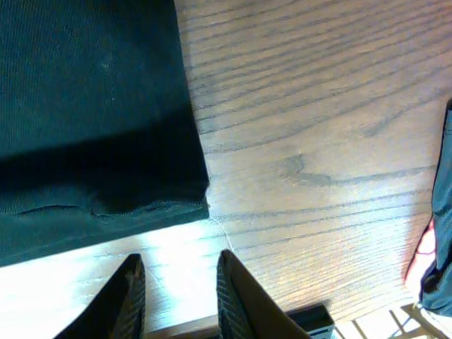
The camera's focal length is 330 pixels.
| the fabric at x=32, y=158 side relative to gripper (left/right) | left |
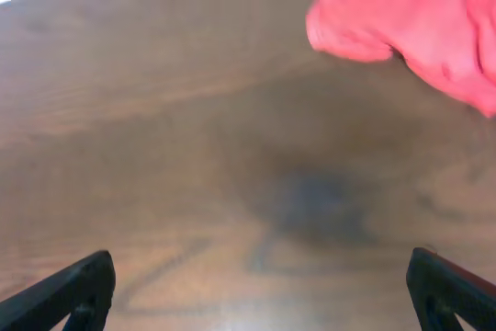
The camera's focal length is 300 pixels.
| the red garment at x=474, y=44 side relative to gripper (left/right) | right |
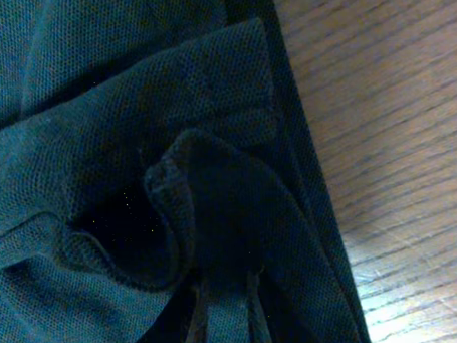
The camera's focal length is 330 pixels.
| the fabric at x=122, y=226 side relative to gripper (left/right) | left |
